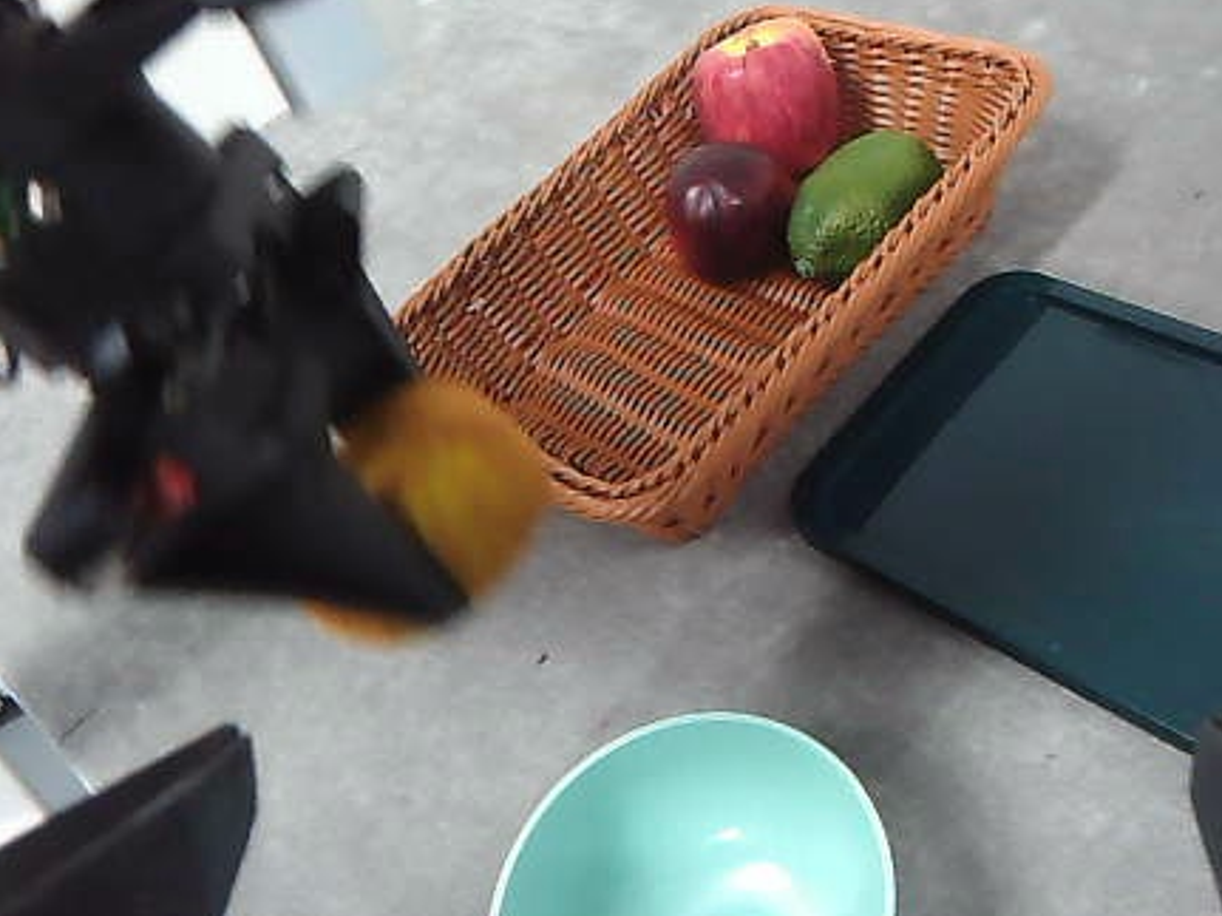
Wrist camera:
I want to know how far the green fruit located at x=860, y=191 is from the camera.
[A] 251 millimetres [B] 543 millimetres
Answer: B
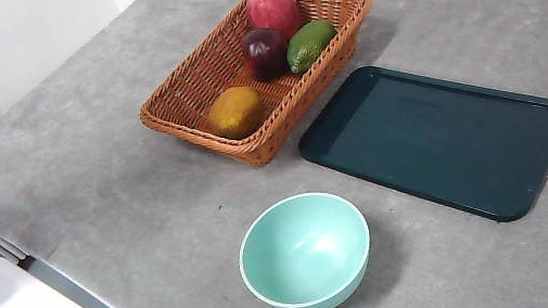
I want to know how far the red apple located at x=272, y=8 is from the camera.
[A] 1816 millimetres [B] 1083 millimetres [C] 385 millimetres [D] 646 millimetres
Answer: D
